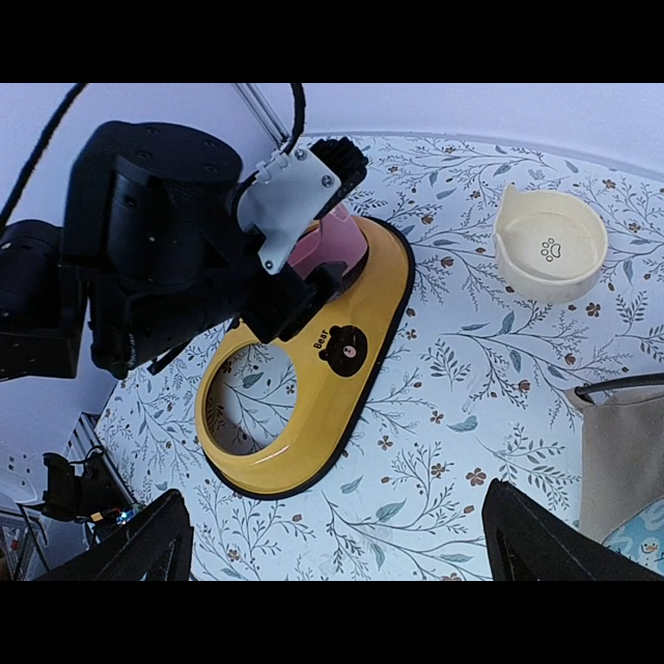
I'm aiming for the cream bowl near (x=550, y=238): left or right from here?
right
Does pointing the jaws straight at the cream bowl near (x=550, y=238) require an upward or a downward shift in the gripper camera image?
up
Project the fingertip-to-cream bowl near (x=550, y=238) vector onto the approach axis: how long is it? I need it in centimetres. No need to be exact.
28 cm
